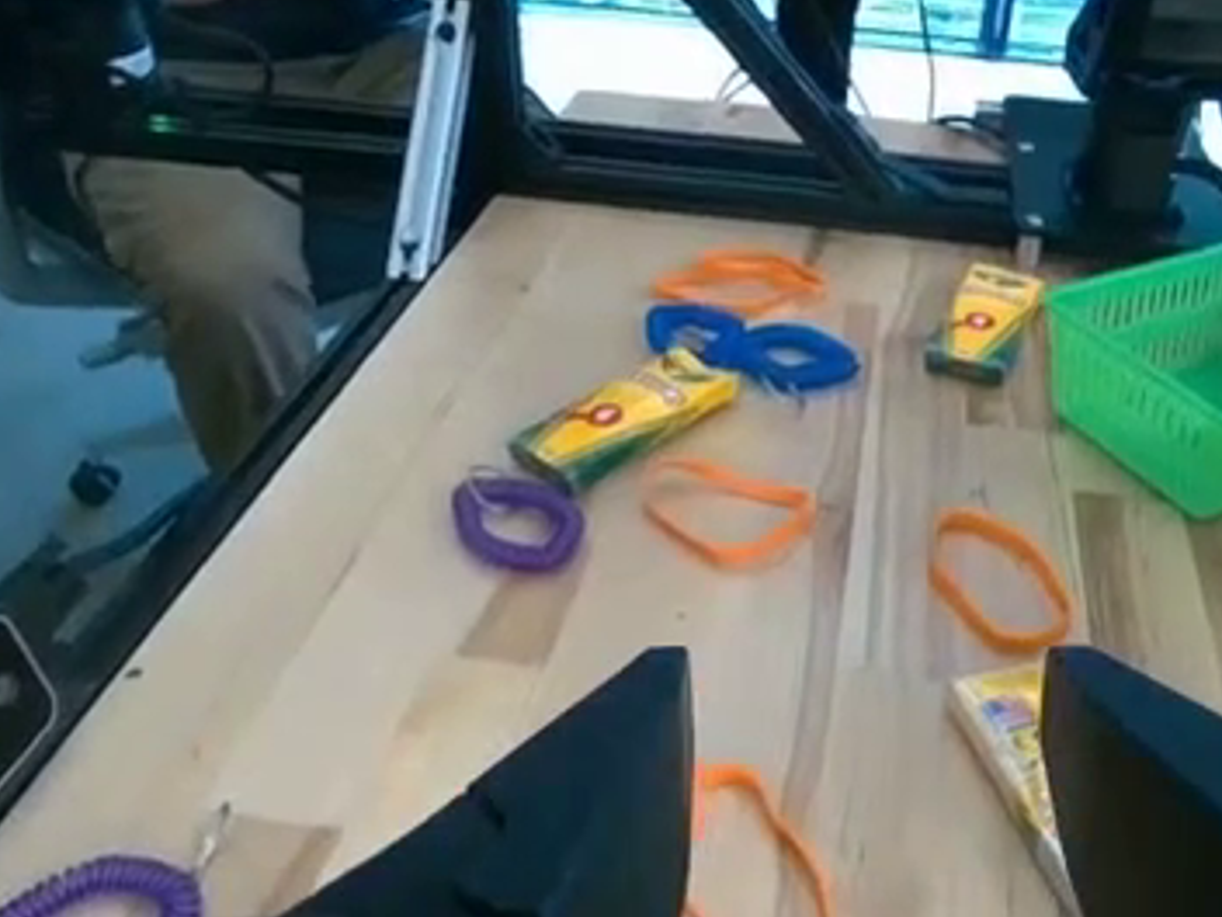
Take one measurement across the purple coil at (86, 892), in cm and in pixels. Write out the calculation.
Physical size ≈ 4.5 cm
Opposite edges: (17, 895), (198, 889)
Apparent size = √((198 − 17)² + (895 − 889)²) = 181 px
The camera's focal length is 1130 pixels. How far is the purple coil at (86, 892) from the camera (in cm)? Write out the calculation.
Depth = focal length × physical size ÷ apparent size = 1130 × 4.5 ÷ 181 = 28.1 cm
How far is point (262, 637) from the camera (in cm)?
37.2
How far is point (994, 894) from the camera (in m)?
0.313
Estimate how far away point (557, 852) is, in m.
0.065
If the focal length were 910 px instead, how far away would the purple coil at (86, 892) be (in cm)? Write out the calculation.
Depth = focal length × physical size ÷ apparent size = 910 × 4.5 ÷ 181 = 22.6 cm
